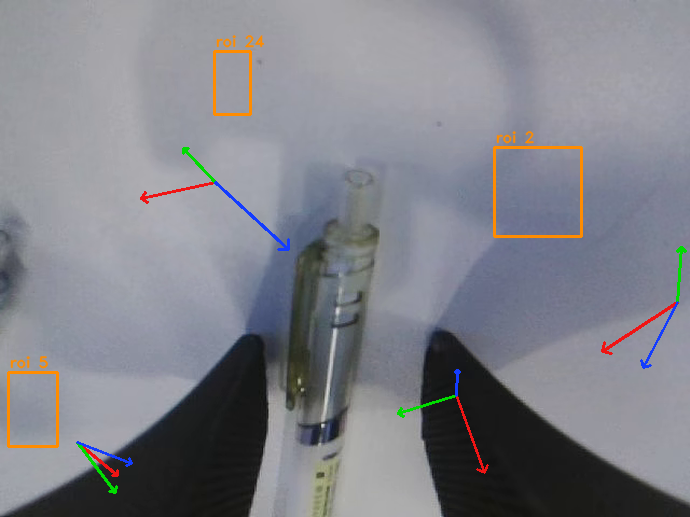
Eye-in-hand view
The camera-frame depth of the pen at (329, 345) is 4 inches.
